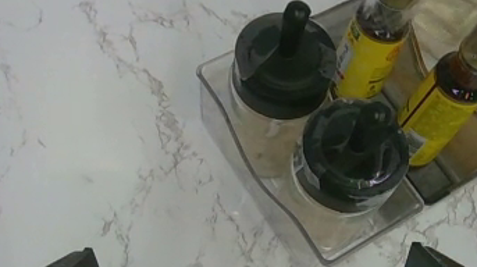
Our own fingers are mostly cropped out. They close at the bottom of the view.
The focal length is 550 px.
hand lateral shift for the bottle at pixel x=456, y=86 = 124 millimetres right.
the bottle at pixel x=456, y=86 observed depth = 328 millimetres.
